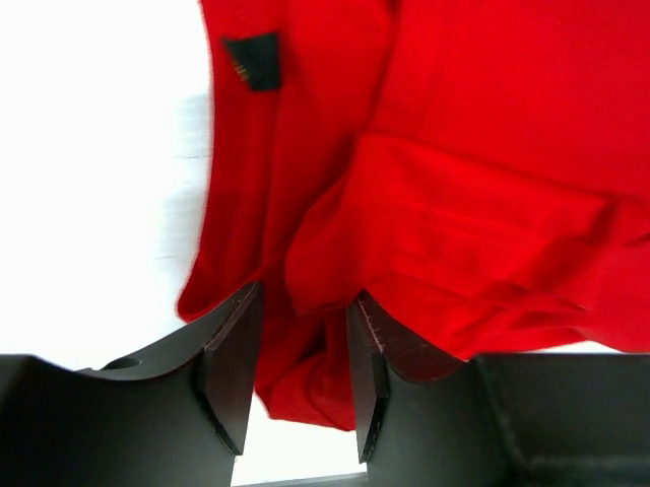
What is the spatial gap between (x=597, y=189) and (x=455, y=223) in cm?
6.0

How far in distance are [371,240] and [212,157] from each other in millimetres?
62

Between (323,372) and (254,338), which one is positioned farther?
(323,372)

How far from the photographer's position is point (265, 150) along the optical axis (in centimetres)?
13.7

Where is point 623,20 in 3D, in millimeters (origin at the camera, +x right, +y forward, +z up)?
(98, 127, 73)

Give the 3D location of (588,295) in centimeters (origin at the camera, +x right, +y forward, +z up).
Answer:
(11.3, 16.4, -2.0)

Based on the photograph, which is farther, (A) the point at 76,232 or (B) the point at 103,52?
(A) the point at 76,232

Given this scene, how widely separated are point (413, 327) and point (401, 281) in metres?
0.023

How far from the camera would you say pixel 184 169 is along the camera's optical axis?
13.9cm

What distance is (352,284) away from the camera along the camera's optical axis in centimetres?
14.4

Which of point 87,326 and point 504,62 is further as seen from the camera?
point 87,326

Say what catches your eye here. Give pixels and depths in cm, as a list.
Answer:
- red shirt (476, 204): 14.9 cm

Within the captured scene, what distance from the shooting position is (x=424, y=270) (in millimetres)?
162

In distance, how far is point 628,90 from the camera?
0.138m

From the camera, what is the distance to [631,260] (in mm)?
171

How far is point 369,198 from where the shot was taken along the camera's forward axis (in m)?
0.136

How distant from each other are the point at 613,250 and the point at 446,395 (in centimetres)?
16.3

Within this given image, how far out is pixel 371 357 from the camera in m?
0.079
